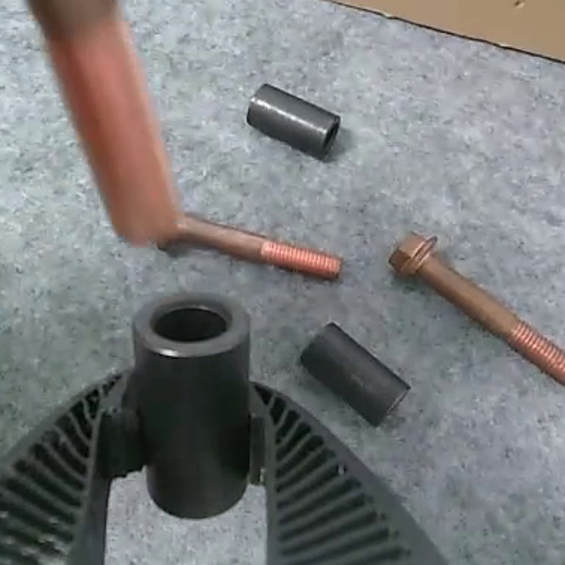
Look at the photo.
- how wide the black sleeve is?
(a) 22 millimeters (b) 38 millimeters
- (a) 22 millimeters
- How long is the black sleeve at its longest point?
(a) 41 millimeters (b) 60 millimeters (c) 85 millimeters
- (a) 41 millimeters
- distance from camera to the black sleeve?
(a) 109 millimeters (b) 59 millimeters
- (a) 109 millimeters
